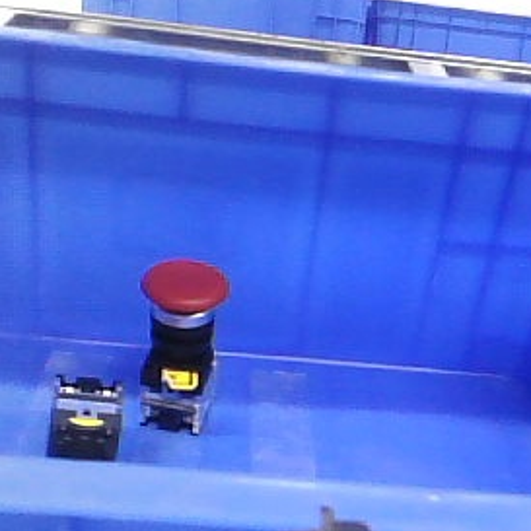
Width-wise, the red-capped button near (x=185, y=286) comes in at 1.4 inches.
Seen from the camera, the red-capped button near (x=185, y=286) lies at a depth of 16.1 inches.
